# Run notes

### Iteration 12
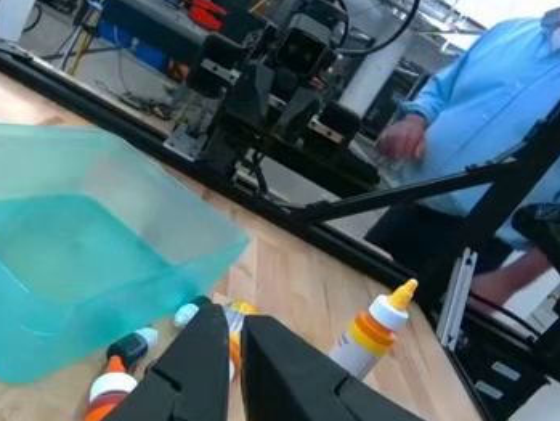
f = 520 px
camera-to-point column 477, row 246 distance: 0.830 metres
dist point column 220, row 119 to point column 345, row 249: 0.274 metres

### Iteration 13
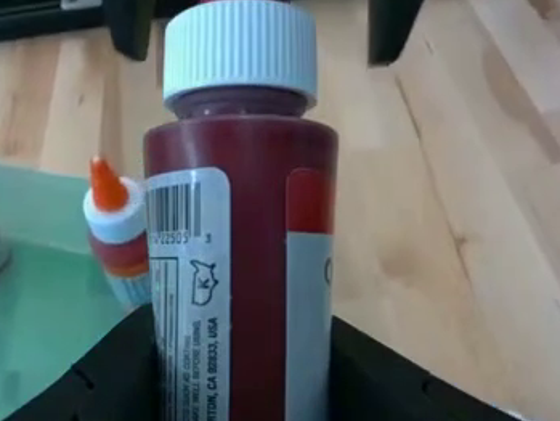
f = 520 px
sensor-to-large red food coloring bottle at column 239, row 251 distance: 0.078 metres
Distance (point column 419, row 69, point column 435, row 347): 0.226 metres
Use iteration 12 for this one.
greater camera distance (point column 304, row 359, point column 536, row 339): point column 536, row 339
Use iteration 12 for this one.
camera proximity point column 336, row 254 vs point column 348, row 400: point column 348, row 400

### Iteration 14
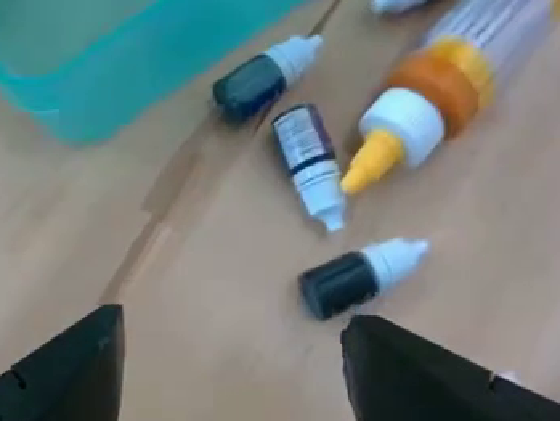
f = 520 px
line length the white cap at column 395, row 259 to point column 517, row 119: 0.087 metres
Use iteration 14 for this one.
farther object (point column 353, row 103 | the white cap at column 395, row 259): point column 353, row 103
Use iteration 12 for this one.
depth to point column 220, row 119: 0.796 metres

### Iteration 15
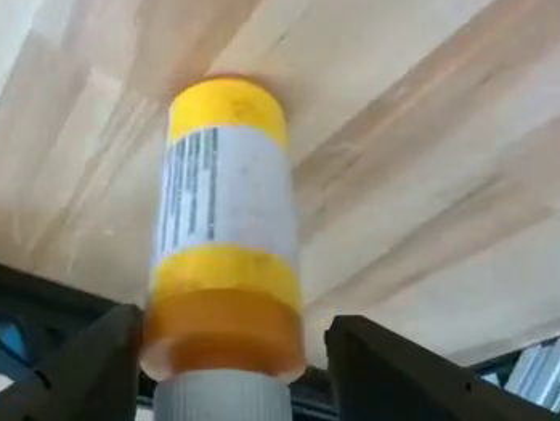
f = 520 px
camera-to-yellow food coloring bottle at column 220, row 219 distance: 0.109 metres
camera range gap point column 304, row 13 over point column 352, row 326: 0.032 metres

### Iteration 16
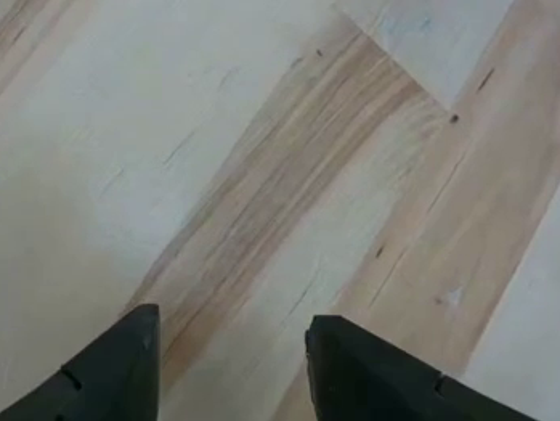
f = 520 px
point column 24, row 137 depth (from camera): 0.102 metres
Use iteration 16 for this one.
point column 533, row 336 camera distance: 0.159 metres
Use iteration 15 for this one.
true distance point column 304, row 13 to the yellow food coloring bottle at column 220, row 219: 0.056 metres
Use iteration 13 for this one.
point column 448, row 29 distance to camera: 0.452 metres
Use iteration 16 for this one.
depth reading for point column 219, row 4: 0.124 metres
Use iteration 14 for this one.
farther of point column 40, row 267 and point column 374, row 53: point column 374, row 53
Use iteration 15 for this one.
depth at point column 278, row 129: 0.137 metres
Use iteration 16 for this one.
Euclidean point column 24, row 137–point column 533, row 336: 0.146 metres
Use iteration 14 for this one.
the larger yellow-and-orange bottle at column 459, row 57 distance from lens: 0.198 metres
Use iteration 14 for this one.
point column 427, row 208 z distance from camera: 0.217 metres
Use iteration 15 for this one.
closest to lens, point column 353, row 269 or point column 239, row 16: point column 239, row 16
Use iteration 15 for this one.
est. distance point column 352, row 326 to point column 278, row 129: 0.059 metres
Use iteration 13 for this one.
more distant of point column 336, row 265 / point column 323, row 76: point column 323, row 76
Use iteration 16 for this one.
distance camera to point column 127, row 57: 0.114 metres
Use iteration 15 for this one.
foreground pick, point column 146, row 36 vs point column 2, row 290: point column 146, row 36
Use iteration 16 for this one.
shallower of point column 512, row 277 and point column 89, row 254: point column 89, row 254
